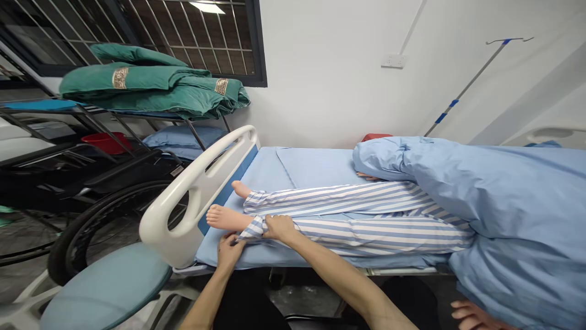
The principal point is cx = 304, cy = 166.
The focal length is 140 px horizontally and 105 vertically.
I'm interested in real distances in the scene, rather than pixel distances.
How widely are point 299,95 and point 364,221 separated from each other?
49.85 inches

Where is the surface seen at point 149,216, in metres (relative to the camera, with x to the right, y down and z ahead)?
(-0.361, 0.156, 0.332)

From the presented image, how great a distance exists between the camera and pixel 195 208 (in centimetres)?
45.6

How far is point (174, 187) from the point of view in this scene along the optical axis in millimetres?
379

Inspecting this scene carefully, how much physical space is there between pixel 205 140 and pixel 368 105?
4.910 feet

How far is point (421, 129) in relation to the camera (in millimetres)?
1397

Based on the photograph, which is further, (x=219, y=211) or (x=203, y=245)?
(x=203, y=245)

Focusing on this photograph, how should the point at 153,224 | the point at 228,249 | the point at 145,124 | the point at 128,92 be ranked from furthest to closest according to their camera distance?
the point at 145,124 > the point at 128,92 > the point at 228,249 > the point at 153,224

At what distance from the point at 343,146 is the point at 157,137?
1.710 metres

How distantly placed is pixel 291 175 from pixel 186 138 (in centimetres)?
105.9

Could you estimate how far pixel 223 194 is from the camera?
598 mm

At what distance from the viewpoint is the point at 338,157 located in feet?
3.422

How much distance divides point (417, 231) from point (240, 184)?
25.01 inches

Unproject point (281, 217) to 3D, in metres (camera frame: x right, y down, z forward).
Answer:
(-0.072, 0.219, 0.457)

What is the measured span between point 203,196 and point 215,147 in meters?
0.231

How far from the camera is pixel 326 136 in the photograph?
142.0 centimetres

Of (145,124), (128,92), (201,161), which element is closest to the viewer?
(201,161)

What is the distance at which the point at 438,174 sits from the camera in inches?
19.63

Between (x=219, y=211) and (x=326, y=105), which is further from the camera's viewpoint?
(x=326, y=105)

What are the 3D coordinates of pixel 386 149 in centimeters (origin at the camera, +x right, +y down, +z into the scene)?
(41.2, -10.7, 70.7)

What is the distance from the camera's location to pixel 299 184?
29.44 inches

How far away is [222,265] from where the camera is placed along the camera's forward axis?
0.355m
